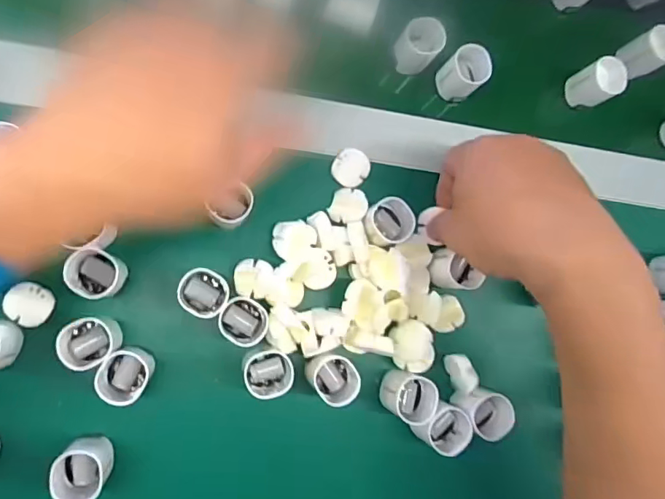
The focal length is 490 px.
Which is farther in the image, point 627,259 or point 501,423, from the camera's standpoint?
point 501,423

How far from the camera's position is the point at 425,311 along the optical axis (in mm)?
354

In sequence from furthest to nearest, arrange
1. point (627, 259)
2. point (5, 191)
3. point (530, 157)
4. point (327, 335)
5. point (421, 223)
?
point (421, 223), point (327, 335), point (530, 157), point (627, 259), point (5, 191)

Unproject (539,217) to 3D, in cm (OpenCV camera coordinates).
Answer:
(10.4, -1.6, 25.7)

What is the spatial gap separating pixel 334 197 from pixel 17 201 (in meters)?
0.211

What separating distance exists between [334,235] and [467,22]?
0.385 metres

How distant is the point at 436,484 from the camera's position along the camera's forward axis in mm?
367

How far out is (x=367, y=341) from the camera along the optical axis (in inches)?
13.47

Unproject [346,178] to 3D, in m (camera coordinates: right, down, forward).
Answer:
(0.009, -0.051, 0.357)

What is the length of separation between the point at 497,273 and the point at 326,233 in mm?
114

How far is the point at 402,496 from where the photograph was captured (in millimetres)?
359

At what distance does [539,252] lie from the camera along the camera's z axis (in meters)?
0.255

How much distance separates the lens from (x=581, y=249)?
9.41 inches

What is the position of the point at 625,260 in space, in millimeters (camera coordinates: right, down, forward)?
(136, 5, 238)

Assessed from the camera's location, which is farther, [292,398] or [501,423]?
[292,398]

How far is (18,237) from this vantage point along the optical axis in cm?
18.8

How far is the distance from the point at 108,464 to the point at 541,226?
0.288m

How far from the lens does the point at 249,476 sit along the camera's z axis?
378 millimetres

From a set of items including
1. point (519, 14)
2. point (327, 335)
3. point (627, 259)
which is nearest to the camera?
point (627, 259)

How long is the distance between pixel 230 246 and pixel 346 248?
83mm

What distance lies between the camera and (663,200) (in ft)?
2.045

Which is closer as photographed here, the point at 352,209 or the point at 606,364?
the point at 606,364

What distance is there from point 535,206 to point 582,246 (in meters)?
0.032
